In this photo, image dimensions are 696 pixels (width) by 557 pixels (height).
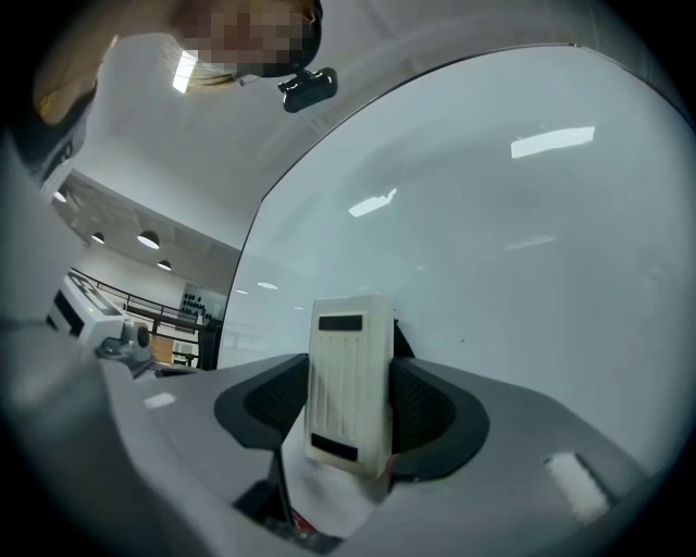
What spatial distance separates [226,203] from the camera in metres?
2.169

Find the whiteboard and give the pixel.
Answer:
(533, 262)

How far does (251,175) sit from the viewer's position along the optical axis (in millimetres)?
2422

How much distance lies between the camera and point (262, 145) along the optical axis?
2090mm

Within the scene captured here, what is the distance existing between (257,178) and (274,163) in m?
0.424

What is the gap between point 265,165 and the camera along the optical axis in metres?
2.460

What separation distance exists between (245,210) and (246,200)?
0.184 metres

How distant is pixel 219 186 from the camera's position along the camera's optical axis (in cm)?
204.5

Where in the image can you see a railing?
[110, 293]

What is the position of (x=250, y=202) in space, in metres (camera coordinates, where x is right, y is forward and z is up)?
(-1.757, 2.490, 1.289)

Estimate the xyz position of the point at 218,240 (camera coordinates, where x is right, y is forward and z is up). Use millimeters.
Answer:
(-1998, 2055, 529)

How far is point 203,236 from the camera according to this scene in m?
1.916

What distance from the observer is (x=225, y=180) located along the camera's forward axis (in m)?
2.106

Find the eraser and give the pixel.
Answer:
(350, 386)

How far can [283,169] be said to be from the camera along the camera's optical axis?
260.5 centimetres

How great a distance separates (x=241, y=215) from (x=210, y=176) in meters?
0.857
